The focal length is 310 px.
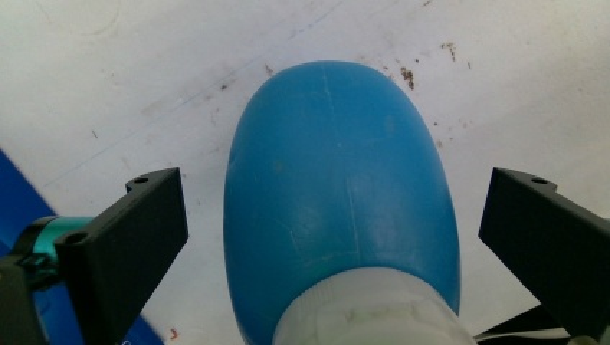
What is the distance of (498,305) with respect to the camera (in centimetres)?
27.5

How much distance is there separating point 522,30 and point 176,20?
0.759ft

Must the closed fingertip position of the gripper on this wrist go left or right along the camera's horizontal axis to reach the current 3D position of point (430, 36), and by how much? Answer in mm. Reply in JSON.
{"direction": "right", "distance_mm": 75}

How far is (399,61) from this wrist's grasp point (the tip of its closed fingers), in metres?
0.139

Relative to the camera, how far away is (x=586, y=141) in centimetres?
24.0

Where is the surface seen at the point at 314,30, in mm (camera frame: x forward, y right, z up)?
(202, 6, 92)

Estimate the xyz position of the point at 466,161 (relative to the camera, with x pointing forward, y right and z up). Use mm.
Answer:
(235, 122, 8)

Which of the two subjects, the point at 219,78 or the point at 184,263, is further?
the point at 184,263

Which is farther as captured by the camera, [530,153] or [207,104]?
[530,153]

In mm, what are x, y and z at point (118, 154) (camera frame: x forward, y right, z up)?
(215, -129, 13)

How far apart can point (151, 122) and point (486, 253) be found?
279mm

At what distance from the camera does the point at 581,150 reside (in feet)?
0.791

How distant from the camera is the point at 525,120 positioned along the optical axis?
230 millimetres

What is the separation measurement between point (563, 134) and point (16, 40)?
14.99 inches

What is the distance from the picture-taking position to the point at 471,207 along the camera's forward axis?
0.246 metres

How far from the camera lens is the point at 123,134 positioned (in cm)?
21.1

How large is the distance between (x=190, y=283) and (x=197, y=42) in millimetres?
179

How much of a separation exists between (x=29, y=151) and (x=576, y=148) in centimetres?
39.8

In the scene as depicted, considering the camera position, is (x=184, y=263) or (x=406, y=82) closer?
(x=406, y=82)

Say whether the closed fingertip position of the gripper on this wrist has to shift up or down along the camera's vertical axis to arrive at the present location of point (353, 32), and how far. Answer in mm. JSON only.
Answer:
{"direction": "up", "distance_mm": 99}

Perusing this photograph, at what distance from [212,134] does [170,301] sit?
0.462ft

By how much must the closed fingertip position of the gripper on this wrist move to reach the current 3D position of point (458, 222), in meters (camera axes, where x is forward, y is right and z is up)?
(0.135, 0.113, -0.032)

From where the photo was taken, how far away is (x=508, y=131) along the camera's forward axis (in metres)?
0.232

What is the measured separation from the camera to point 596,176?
0.817 ft

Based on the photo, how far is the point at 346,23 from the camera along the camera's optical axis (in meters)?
0.202
